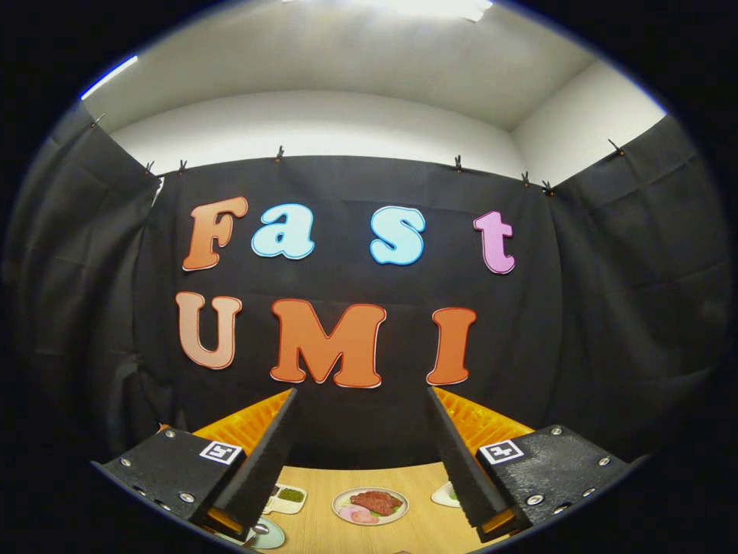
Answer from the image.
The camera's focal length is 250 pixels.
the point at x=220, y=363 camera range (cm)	72.4
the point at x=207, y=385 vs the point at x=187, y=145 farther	point at x=187, y=145
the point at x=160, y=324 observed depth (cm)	73.6
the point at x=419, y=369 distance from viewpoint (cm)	74.6
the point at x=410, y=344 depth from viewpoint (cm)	75.6
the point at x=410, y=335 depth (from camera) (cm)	76.1
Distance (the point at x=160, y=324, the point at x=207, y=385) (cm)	34.4
